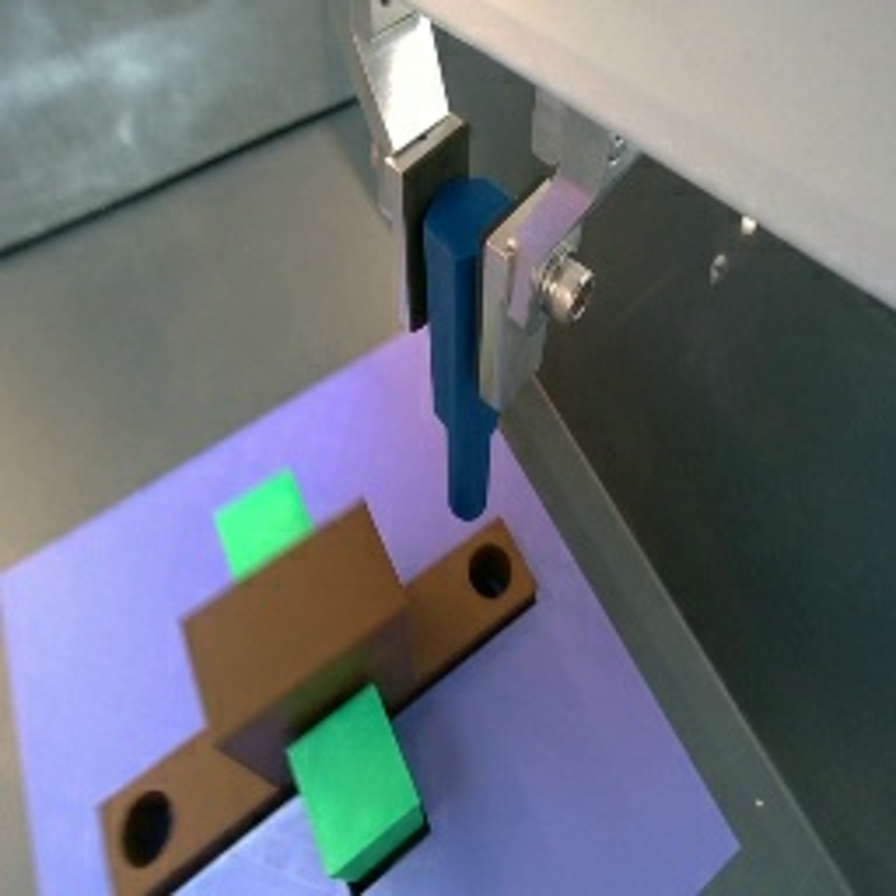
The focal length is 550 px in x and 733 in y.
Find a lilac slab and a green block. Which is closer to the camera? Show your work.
Lilac slab: at (547, 764), depth ≈ 21.5 cm
Green block: at (362, 799), depth ≈ 16.1 cm
Depths: 16.1 < 21.5
Answer: green block
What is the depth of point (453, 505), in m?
0.20
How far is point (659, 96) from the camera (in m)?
0.07
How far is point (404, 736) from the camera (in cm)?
21.9
